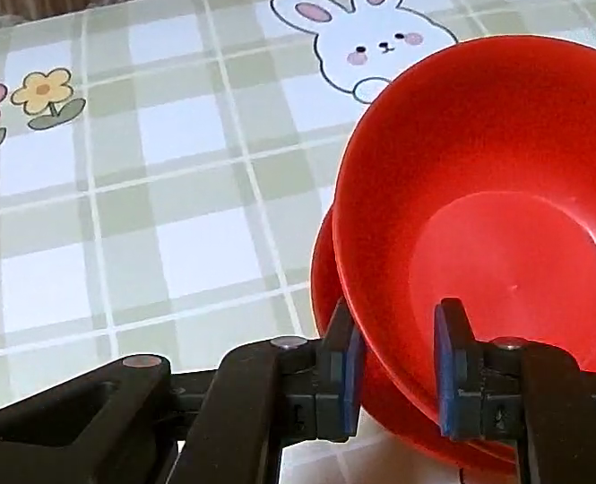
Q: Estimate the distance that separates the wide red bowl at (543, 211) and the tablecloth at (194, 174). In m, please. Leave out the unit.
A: 0.147
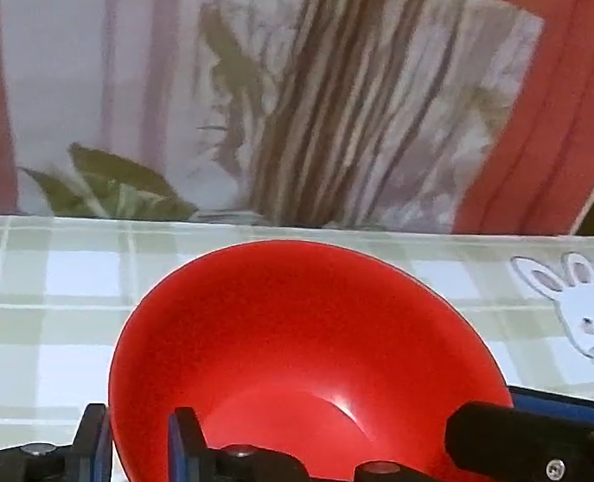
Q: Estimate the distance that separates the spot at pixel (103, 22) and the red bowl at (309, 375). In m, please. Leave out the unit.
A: 0.194
